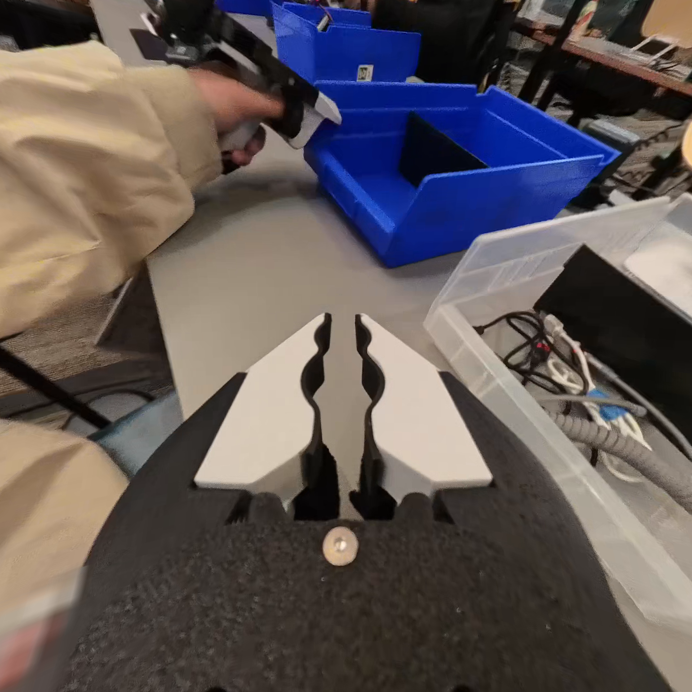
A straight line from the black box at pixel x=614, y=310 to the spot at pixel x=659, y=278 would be 230 millimetres long.
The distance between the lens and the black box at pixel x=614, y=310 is 242 millimetres.
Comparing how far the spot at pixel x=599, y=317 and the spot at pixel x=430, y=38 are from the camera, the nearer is the spot at pixel x=599, y=317.
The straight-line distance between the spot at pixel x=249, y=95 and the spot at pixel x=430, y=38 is 957 millimetres.
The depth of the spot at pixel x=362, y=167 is 413 millimetres.
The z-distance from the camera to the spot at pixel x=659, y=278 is 374 millimetres.
